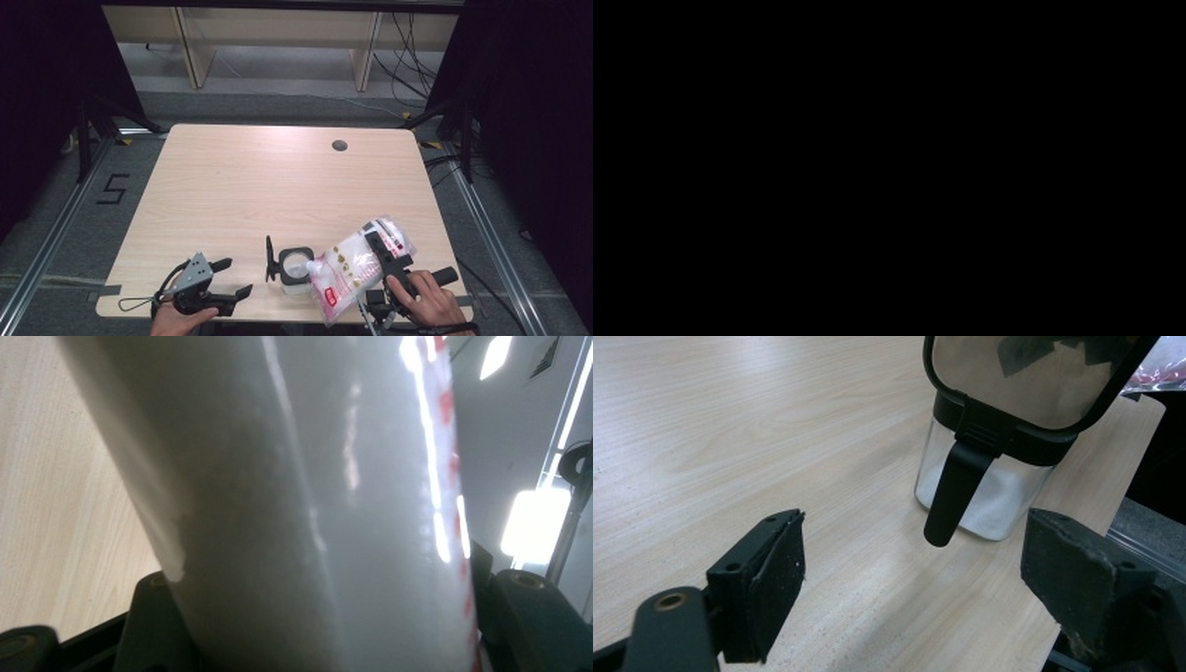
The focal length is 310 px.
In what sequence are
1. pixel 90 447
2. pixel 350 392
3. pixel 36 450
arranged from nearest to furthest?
pixel 350 392
pixel 36 450
pixel 90 447

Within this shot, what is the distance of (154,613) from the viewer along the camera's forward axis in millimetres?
67

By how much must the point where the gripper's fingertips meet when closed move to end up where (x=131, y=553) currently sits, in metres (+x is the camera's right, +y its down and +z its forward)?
(-0.169, 0.042, 0.184)

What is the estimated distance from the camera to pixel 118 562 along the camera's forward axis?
0.277 metres

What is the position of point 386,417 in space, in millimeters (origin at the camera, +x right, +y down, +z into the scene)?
(15, -14, 50)

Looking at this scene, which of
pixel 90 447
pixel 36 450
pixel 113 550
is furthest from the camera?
pixel 113 550

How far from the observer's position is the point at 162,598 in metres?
0.072

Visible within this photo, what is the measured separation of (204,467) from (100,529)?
24.3 cm

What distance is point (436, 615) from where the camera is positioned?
0.201 ft

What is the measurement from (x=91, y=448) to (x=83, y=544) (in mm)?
74

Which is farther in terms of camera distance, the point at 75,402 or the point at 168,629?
the point at 75,402

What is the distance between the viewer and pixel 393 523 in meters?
0.055

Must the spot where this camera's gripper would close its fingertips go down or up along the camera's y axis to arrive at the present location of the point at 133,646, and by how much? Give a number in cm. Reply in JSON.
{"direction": "down", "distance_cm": 2.1}

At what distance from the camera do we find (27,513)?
0.176m

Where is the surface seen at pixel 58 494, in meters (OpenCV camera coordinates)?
(-0.152, -0.006, 0.193)

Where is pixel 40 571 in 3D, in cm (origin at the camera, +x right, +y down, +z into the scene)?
(-16.6, 4.4, 19.5)

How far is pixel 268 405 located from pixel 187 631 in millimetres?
50

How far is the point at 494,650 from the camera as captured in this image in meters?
0.067

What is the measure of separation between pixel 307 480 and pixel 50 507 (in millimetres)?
210

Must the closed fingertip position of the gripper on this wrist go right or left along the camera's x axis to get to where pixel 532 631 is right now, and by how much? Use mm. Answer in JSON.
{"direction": "right", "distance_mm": 37}

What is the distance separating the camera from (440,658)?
0.206 feet

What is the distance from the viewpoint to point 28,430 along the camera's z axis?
16.3 centimetres

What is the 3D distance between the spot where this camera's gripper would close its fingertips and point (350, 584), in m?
0.057

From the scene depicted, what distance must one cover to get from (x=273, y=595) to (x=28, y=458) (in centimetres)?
18.8

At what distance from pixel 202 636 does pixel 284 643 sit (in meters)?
0.018

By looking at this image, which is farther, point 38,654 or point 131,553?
point 131,553

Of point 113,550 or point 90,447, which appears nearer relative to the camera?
point 90,447
